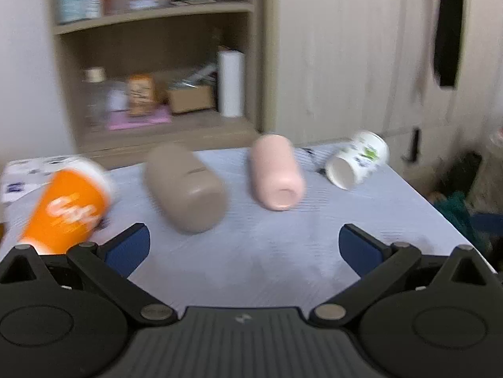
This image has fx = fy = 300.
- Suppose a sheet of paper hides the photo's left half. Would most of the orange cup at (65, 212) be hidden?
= yes
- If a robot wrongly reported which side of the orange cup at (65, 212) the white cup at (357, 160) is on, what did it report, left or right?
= left
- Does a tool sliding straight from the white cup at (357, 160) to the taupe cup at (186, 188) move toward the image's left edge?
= yes
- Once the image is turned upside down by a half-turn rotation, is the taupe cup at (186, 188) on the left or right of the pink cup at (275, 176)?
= right
